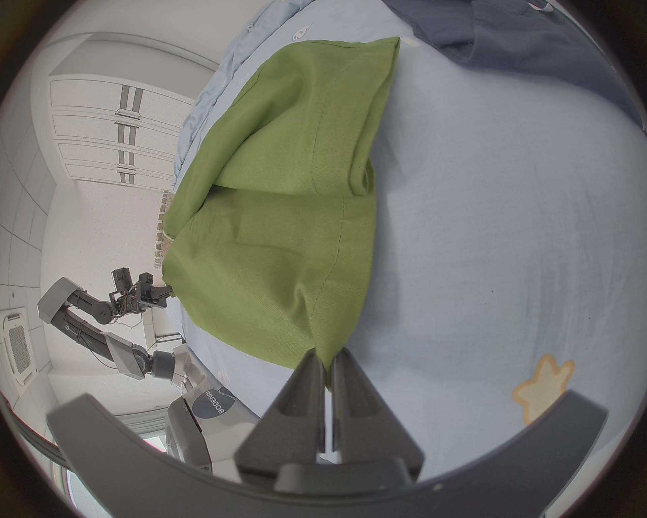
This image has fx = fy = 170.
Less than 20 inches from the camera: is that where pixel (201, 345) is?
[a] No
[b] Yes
[b]

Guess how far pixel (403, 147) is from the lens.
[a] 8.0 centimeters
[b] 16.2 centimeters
[a]

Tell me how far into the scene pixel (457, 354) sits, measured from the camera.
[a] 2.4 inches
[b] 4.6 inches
[a]

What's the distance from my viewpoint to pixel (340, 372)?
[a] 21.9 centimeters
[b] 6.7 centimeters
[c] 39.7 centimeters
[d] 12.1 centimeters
[b]

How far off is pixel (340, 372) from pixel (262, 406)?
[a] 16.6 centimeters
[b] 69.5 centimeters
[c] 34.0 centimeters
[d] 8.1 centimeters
[a]

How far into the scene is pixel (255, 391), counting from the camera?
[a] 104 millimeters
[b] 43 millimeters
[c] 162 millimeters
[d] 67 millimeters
[c]

